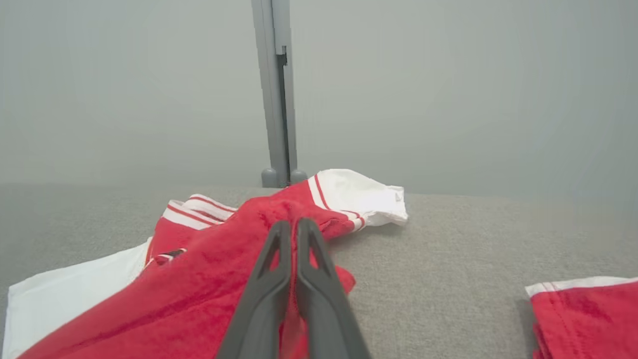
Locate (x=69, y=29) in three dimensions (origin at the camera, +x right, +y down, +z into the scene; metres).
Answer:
(-0.522, -0.317, 0.614)

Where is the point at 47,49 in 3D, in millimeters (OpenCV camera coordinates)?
(-596, -288, 635)

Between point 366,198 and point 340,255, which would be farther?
point 366,198

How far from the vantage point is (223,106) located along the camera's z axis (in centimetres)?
66.1

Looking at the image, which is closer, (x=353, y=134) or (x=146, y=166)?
(x=353, y=134)

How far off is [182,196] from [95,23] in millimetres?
498

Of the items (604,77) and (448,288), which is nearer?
(448,288)

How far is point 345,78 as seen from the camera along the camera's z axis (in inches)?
24.11

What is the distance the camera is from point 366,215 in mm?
311

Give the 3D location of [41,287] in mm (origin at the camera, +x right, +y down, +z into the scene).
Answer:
(-232, 90, 231)

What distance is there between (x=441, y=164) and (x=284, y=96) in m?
0.350

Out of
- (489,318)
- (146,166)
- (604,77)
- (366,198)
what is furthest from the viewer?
(146,166)

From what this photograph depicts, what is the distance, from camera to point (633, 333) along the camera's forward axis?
178 millimetres

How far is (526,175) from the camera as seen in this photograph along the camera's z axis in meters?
0.645

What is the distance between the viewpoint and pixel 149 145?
0.719 m

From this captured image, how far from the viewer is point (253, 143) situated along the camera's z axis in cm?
69.3

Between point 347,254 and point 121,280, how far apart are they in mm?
195

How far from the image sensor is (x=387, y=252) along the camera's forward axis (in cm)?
28.8

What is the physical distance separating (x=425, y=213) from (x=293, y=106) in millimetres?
392

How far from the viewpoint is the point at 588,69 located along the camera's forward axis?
55.0 cm

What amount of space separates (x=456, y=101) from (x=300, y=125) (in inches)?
11.65

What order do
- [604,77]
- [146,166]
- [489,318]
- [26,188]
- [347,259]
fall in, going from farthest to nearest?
[146,166] > [604,77] > [26,188] > [347,259] > [489,318]

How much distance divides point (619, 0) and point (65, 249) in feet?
2.666
